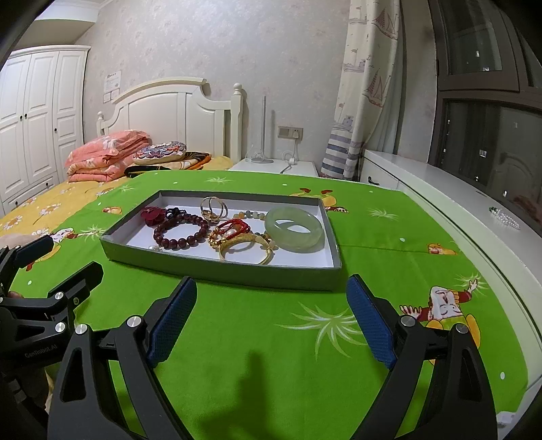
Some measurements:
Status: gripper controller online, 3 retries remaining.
What's the range from the camera to pixel (343, 141)?
=> About 1049 millimeters
does the folded pink quilt at (105, 152) sit further than 500 millimeters away from the lens
Yes or no?
=> Yes
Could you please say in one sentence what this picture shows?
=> A tray of bracelets and bangles sits on a green cartoon-print cloth in a bedroom, with black gripper parts in the foreground.
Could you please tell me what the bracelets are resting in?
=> In a grey tray
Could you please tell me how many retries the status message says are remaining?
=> The status message says 3 retries are remaining.
How much larger is the depth of the grey tray at (220, 271) than that of the green cartoon-print cloth at (271, 338)?
=> About 42 millimeters
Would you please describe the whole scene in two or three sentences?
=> In the foreground, black gripper parts reach over a bright green cloth printed with cartoon figures and leaves, where a tray holds bracelets, bangles and a pale green ring. Behind it are a white headboard, folded bedding and a tall white wardrobe. A patterned curtain hangs near a dark-framed window on the right.
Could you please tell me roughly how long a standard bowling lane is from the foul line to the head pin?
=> A standard bowling lane is about 18.3 metres, or 60 feet, from the foul line to the head pin.
